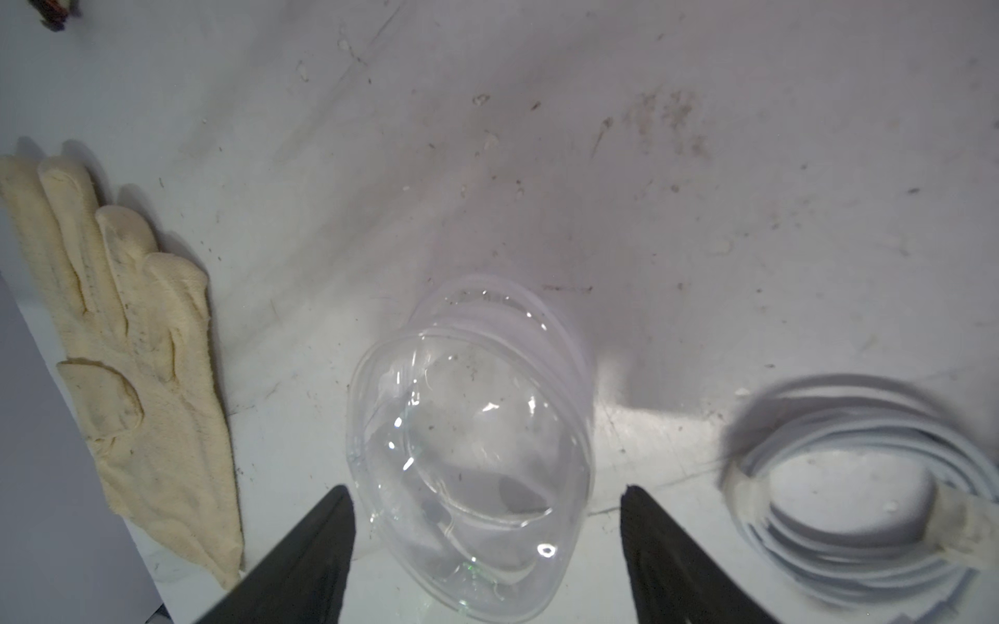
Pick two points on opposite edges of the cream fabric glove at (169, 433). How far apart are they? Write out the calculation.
Actual size ≈ 26.5 cm
Edges: (78, 163), (220, 585)
Size in pixels = √((220 − 78)² + (585 − 163)²) = 445 px
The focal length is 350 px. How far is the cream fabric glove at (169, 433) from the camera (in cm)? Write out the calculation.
Depth = focal length × actual size ÷ size in pixels = 350 × 26.5 ÷ 445 = 20.8 cm
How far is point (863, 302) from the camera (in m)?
0.09
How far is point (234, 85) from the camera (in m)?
0.13
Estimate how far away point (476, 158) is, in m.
0.11
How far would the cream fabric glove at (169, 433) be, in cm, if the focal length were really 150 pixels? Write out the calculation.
Depth = focal length × actual size ÷ size in pixels = 150 × 26.5 ÷ 445 = 8.9 cm
